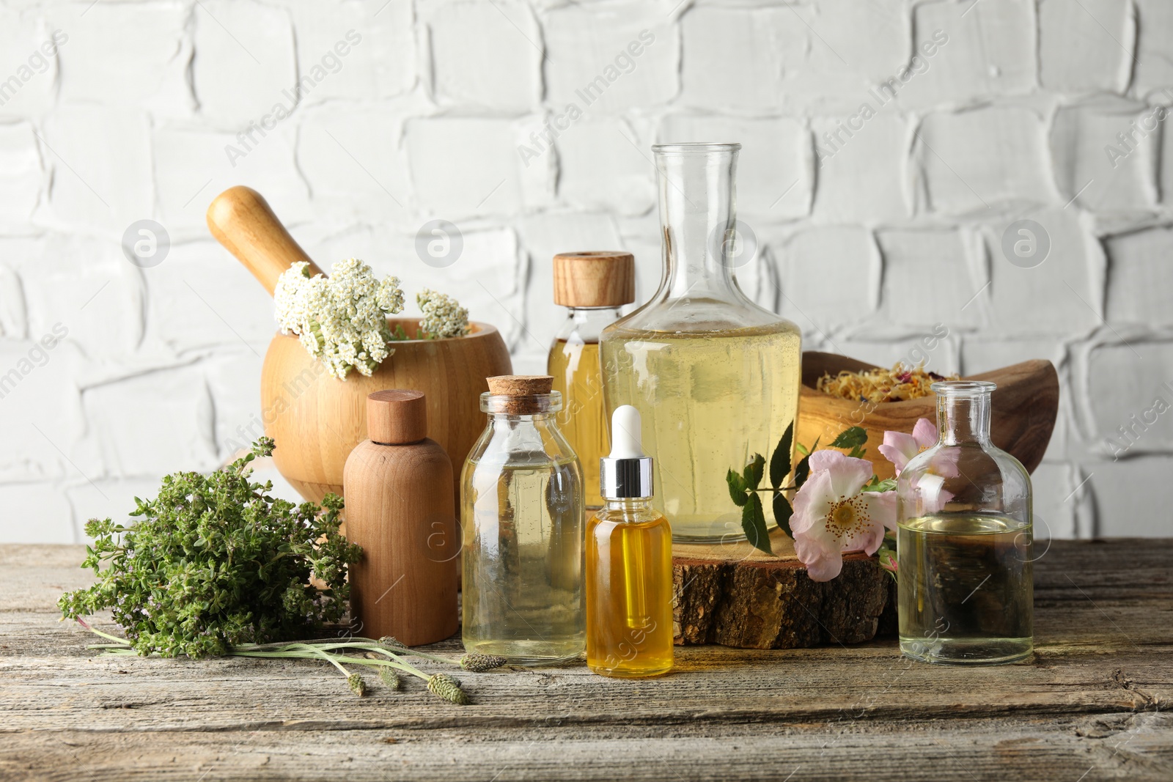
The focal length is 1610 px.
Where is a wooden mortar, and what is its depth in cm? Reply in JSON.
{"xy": [330, 400], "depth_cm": 68.5}
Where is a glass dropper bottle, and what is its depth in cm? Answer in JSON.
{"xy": [629, 564], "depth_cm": 60.6}
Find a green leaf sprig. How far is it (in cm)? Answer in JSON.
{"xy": [342, 658], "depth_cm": 62.3}
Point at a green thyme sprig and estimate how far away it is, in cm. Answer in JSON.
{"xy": [217, 564], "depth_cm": 63.6}
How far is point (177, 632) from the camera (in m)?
0.64
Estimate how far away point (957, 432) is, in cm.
61.9
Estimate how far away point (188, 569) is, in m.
0.63
